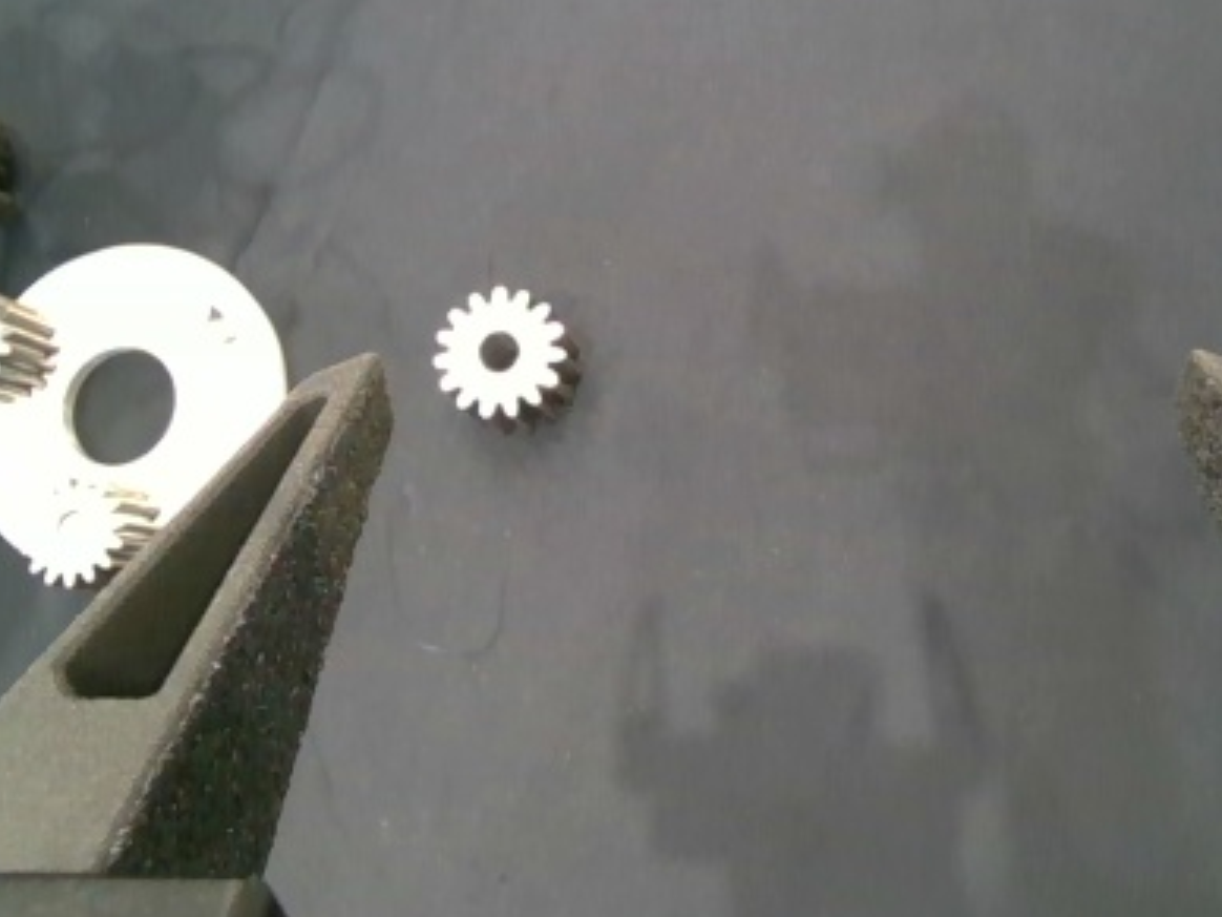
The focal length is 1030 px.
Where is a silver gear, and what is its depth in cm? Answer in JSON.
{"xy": [102, 521], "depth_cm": 38.1}
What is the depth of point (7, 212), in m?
0.44
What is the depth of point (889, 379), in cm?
39.5
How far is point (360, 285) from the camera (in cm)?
42.4
